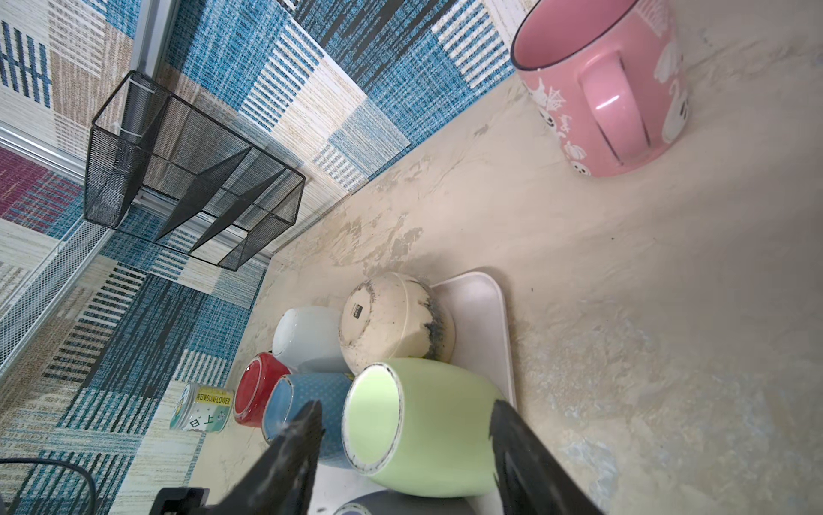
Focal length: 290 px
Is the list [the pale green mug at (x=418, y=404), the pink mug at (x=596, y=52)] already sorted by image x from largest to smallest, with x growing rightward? no
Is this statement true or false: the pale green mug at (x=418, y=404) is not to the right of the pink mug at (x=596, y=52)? true
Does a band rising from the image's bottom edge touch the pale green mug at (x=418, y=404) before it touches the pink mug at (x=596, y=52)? yes
